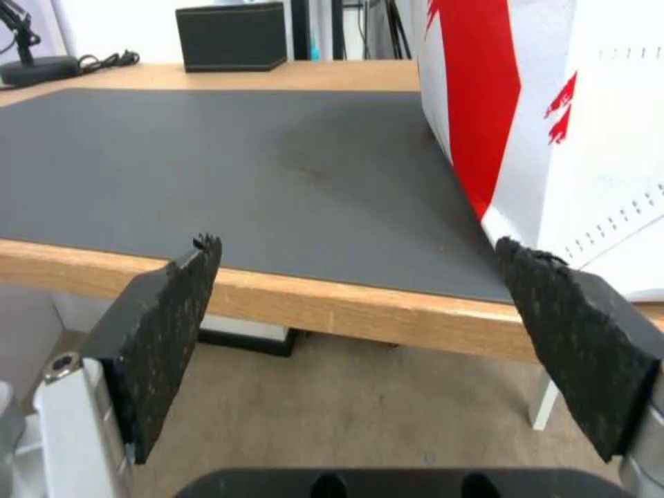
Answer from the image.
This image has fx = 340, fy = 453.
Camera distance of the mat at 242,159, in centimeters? 38.9 cm
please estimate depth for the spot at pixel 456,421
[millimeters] 1055 mm
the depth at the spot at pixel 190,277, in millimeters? 111 mm
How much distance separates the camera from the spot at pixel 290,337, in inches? 49.3 in
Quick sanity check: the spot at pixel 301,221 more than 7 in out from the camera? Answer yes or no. yes
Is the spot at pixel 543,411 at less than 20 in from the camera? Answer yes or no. no
